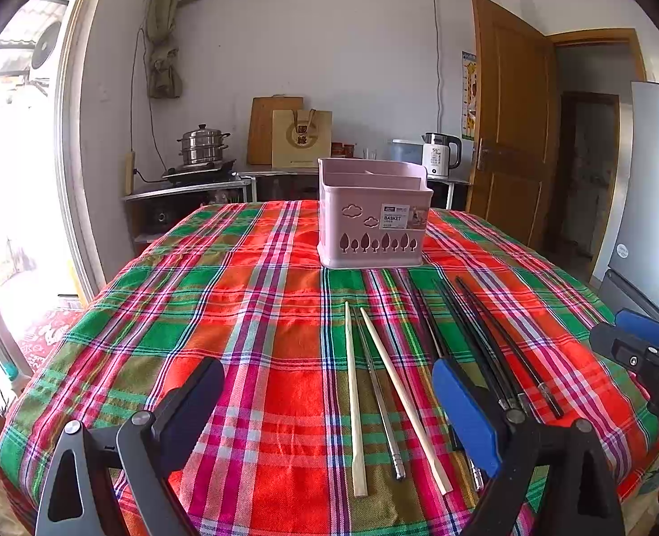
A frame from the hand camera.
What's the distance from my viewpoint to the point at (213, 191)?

Approx. 129.4 cm

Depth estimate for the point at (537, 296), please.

Approx. 30.6 cm

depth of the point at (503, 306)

Approx. 28.7 cm

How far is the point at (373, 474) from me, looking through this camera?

Approx. 12.6 cm

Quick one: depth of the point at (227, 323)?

Approx. 25.2 cm

